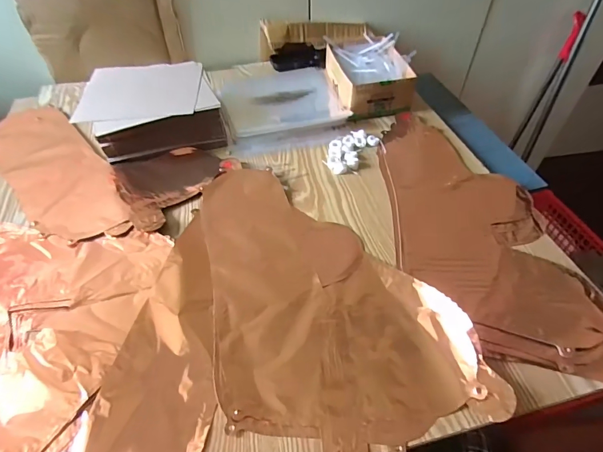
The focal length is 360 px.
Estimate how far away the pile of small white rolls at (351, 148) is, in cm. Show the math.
Edges: (364, 130), (331, 171)
True size ≈ 9.0 cm
Apparent size = √((364 - 331)² + (171 - 130)²) = 53 px
Distance = focal length × true size / apparent size = 360 × 9.0 / 53 = 61.1 cm
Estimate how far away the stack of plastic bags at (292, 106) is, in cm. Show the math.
Edges: (224, 116), (332, 89)
True size ≈ 21.6 cm
Apparent size = √((332 - 224)² + (116 - 89)²) = 111 px
Distance = focal length × true size / apparent size = 360 × 21.6 / 111 = 70.1 cm
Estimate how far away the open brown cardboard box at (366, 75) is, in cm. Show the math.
Edges: (327, 75), (416, 75)
True size ≈ 17.4 cm
Apparent size = 416 - 327 = 89 px
Distance = focal length × true size / apparent size = 360 × 17.4 / 89 = 70.4 cm
